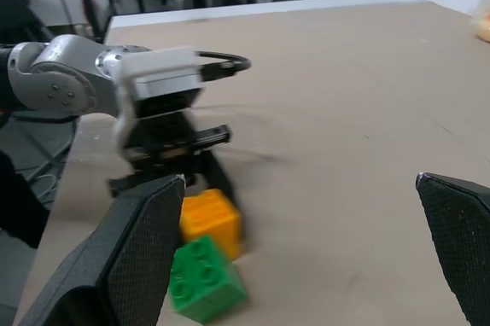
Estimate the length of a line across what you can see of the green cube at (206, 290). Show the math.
True size ≈ 4.5 cm
Opposite edges: (181, 248), (220, 314)
Size in the image = √((220 − 181)² + (314 − 248)²) = 77 px
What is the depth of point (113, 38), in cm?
68.3
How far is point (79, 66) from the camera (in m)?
0.268
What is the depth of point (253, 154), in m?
0.327
